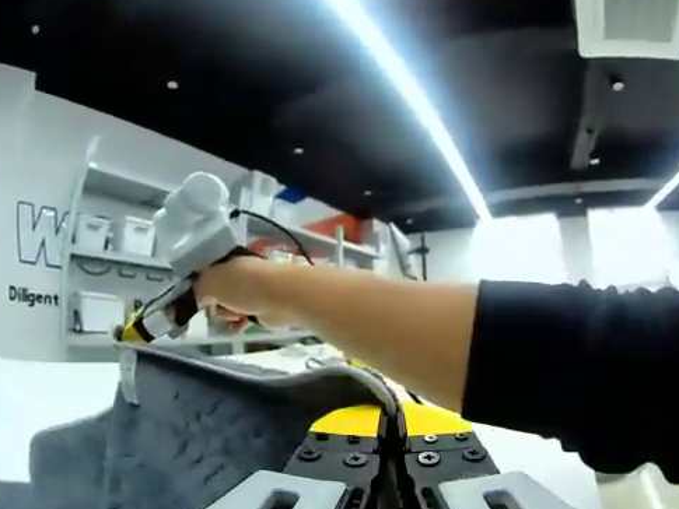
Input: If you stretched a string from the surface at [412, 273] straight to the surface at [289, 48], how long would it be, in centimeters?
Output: 196.1 centimeters
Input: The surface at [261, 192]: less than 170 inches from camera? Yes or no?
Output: Yes
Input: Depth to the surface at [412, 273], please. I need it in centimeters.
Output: 194.9 centimeters
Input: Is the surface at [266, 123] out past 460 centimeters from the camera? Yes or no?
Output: No
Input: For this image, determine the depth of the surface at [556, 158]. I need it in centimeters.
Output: 313.6 centimeters
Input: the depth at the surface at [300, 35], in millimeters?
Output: 1770 millimeters
